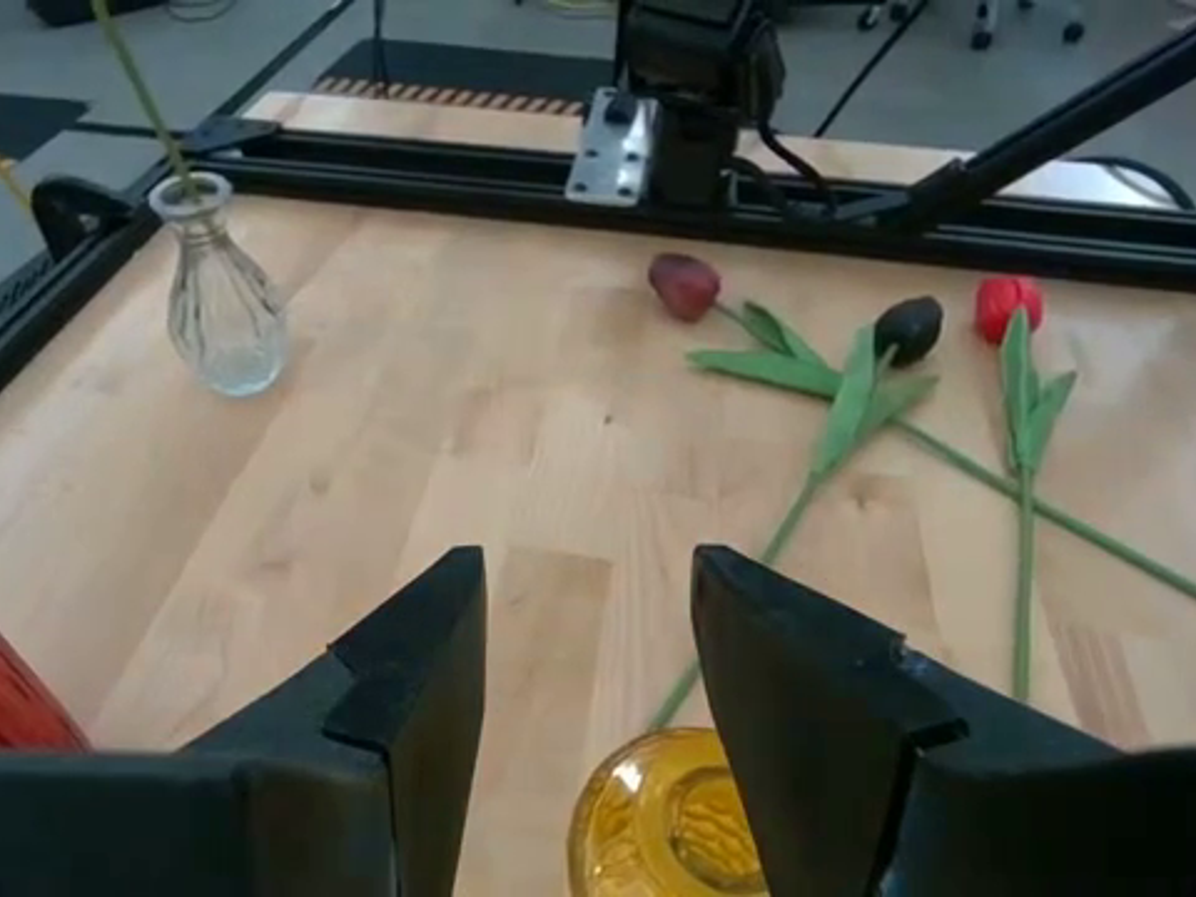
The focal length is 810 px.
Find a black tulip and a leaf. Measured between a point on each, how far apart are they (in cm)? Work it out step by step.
Black tulip: at (910, 322), depth ≈ 44.2 cm
Leaf: at (761, 365), depth ≈ 45.2 cm
Difference in the image plane ≈ 8.3 cm
Depth difference = 45.2 − 44.2 = 1.0 cm
Distance = √(difference in the image plane² + depth difference²) = √(8.3² + 1.0²) = 8.4 cm
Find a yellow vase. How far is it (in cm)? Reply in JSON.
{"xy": [661, 835], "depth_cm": 18.9}
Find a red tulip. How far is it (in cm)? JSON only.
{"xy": [1010, 295], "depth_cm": 46.6}
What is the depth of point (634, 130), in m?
0.611
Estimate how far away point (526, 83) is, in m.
2.846
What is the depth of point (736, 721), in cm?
9.3
